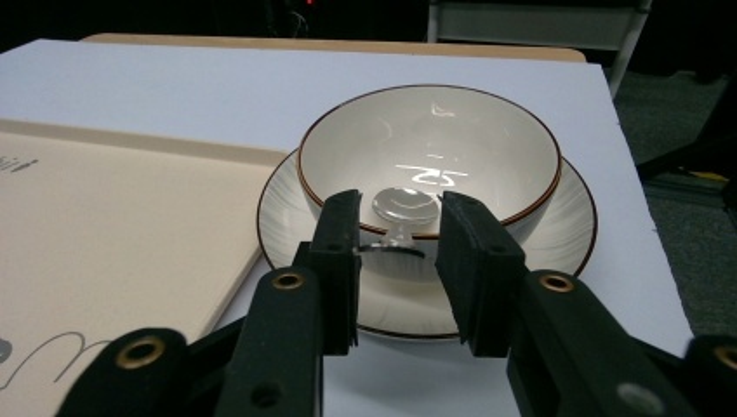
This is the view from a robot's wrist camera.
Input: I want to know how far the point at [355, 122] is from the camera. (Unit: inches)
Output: About 10.4 inches.
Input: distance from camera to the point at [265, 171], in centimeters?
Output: About 29.5 centimeters.
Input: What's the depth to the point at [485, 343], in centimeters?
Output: About 7.9 centimeters.
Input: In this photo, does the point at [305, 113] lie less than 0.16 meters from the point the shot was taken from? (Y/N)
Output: N.
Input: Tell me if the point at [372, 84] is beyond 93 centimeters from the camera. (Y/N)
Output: N.
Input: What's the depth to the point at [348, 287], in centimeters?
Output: About 7.7 centimeters.
